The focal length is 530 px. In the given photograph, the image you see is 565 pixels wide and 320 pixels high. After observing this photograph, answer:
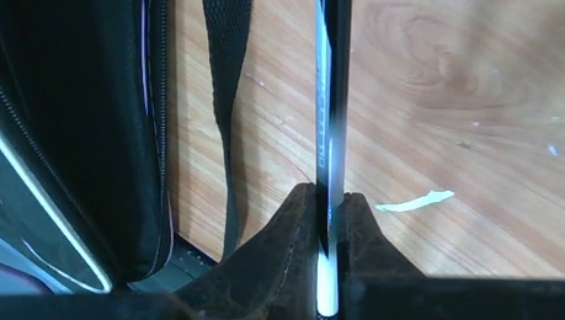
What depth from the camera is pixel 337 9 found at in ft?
0.323

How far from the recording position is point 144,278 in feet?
0.948

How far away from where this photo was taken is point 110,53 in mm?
226

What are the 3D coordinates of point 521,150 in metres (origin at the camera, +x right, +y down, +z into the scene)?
(0.076, -0.003, 0.161)

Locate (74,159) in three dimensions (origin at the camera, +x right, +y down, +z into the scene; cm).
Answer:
(-9.2, -0.1, 25.0)

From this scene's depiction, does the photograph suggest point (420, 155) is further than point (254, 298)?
Yes

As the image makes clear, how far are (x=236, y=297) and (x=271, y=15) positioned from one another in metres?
0.130

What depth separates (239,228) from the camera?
0.258m

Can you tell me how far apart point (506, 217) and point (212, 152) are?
0.417 feet

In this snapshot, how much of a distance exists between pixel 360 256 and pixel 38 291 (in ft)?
1.211

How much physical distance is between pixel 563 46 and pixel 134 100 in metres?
0.170

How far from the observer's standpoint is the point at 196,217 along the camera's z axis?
27.2 centimetres

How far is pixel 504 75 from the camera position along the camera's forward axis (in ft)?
0.495

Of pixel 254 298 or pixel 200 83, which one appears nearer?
pixel 254 298

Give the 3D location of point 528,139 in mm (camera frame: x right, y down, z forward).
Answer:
(77, -6, 157)

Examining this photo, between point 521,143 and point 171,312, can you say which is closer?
point 171,312

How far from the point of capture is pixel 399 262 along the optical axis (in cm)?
8.9

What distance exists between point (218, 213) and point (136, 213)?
0.039 m

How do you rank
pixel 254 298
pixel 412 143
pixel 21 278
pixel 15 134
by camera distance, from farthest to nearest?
pixel 21 278 → pixel 15 134 → pixel 412 143 → pixel 254 298

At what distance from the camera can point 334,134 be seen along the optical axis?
0.386 ft

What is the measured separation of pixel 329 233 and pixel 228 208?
0.471 feet

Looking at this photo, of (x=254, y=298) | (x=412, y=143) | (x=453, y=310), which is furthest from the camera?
(x=412, y=143)

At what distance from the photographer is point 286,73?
7.66 inches
